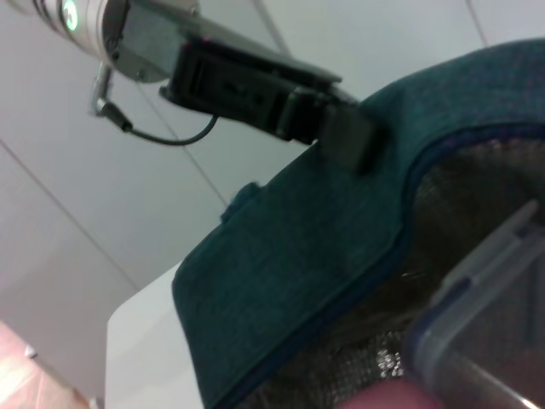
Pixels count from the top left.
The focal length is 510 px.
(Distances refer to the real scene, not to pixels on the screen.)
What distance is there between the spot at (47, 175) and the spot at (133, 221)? 0.8 ft
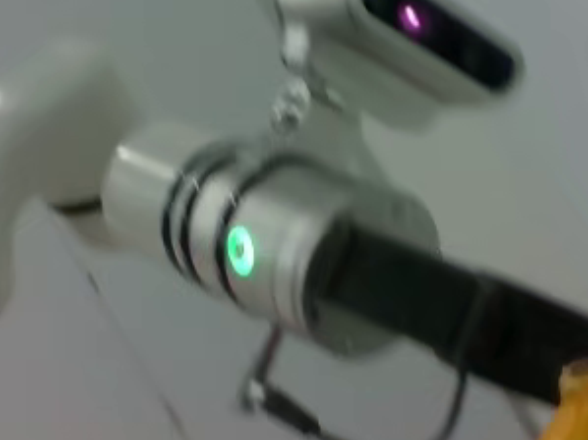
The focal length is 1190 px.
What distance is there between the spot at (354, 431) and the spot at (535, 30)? 2.4 ft
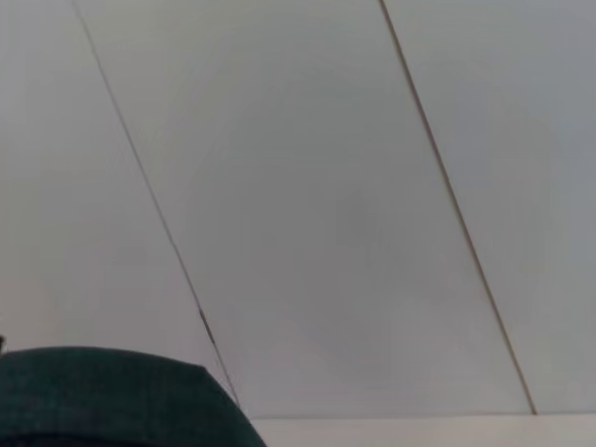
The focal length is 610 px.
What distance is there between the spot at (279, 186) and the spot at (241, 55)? 0.4 ft
